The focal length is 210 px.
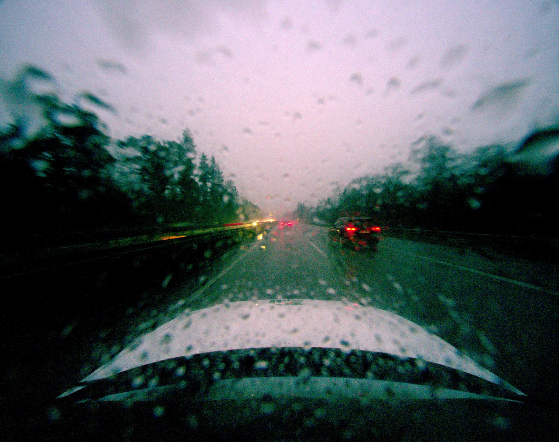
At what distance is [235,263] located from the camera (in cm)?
763

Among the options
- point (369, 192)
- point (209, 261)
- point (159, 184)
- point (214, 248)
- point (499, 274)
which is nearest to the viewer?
point (499, 274)

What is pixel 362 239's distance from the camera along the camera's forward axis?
30.2 ft

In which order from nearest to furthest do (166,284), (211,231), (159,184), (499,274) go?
(166,284), (499,274), (211,231), (159,184)

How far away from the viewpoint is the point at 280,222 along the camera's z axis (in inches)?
1167

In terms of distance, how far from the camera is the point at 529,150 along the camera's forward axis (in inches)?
638

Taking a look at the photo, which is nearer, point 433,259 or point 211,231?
point 433,259

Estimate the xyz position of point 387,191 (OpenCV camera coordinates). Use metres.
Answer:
(4.55, -1.23, 9.11)

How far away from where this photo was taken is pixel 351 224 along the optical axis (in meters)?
9.32

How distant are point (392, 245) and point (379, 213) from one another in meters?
1.50

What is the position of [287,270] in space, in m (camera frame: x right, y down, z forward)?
(0.12, 1.53, 6.42)

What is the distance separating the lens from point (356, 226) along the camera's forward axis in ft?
30.6

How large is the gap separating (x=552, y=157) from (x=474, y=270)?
18203 mm

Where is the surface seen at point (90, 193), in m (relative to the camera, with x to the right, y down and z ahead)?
(-33.43, -4.40, 36.25)

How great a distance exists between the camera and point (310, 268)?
644 cm

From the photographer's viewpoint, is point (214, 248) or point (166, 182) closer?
point (214, 248)

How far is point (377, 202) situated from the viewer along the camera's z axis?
918 centimetres

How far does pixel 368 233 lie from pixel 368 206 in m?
1.16

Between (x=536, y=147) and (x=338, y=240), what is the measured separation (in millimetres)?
18785

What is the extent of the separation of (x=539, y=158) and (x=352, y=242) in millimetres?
18422

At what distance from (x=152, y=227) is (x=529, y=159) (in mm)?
25329

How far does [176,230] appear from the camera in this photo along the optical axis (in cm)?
774
